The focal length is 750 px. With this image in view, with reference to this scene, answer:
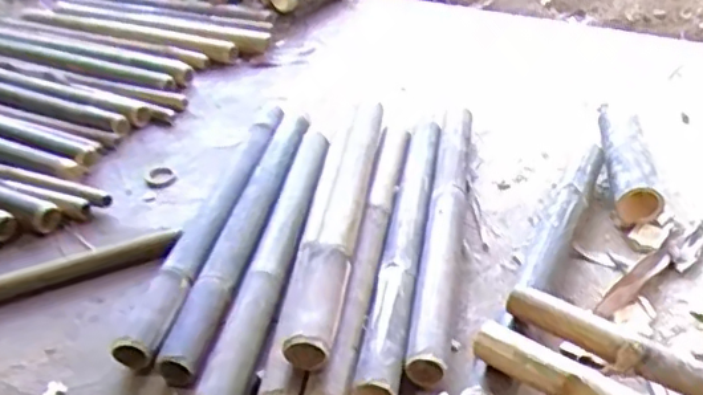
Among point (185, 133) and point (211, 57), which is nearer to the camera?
point (185, 133)

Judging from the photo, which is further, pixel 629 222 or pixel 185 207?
pixel 185 207

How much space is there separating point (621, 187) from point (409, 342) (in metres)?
0.452

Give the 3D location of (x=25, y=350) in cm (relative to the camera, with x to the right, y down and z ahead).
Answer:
(-43.9, 20.6, 100.6)

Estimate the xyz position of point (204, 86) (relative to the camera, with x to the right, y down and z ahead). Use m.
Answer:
(-0.295, -0.223, 1.503)

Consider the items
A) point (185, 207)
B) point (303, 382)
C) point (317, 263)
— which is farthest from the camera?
point (185, 207)

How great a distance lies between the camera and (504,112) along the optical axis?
1.432 m

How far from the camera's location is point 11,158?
133.6cm

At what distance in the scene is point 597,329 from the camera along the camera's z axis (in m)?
0.850

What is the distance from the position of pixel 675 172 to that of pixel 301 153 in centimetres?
61.8

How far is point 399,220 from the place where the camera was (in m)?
1.117

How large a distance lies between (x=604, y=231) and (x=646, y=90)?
1.574 feet

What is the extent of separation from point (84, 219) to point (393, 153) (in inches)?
20.61

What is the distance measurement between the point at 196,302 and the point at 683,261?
2.283 feet

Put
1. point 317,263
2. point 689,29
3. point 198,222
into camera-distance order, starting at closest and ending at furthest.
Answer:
point 317,263, point 198,222, point 689,29

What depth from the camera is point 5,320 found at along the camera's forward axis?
102.5 cm

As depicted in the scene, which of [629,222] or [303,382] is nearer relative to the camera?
[303,382]

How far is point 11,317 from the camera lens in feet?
3.410

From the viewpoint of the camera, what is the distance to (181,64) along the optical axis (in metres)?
1.623

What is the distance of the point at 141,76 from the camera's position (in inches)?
64.17

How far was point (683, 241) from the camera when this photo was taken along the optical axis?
110.6cm

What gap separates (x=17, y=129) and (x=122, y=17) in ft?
1.199

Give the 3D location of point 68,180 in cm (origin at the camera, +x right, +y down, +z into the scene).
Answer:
(-49.7, -2.9, 130.9)
